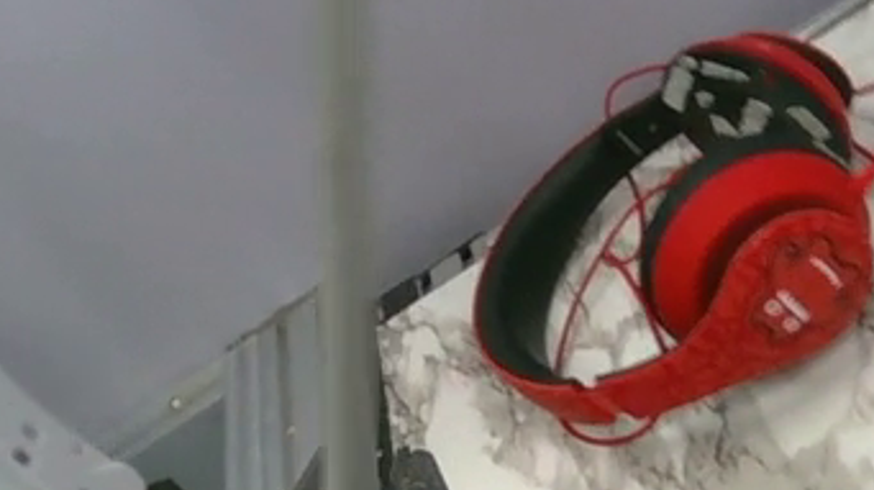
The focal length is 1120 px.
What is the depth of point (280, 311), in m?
0.70
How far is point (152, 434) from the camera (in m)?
0.72
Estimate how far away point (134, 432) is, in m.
0.73
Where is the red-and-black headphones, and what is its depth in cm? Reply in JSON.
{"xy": [757, 245], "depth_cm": 39.1}
